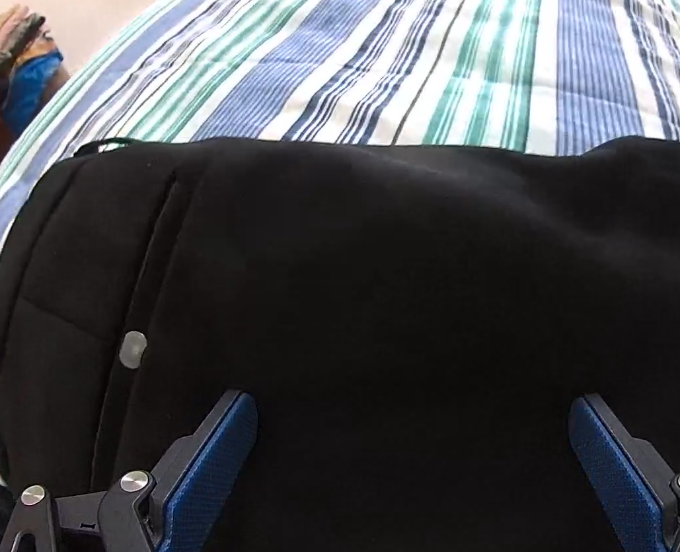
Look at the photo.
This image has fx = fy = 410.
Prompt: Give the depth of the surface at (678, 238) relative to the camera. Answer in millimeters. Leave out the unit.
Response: 113

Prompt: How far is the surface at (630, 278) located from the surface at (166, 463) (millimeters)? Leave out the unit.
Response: 141

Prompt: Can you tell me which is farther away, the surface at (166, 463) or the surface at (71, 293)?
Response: surface at (71, 293)

